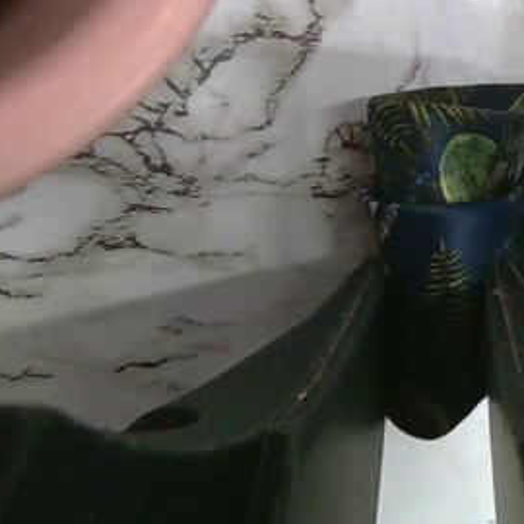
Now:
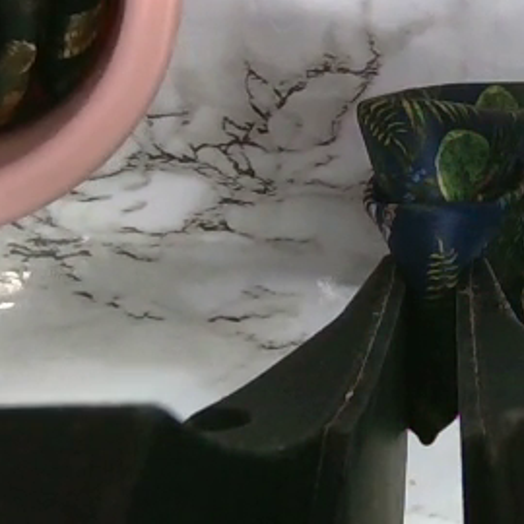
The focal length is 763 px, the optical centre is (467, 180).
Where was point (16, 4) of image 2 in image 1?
out of view
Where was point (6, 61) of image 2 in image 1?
out of view
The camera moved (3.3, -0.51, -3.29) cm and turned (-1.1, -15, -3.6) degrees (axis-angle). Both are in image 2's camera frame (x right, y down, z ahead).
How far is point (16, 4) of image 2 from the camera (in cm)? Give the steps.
In image 1: out of view, so can't triangulate
Depth by eye: about 8.7 cm
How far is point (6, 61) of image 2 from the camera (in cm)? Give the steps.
In image 1: out of view, so can't triangulate
Depth by eye: about 9.0 cm
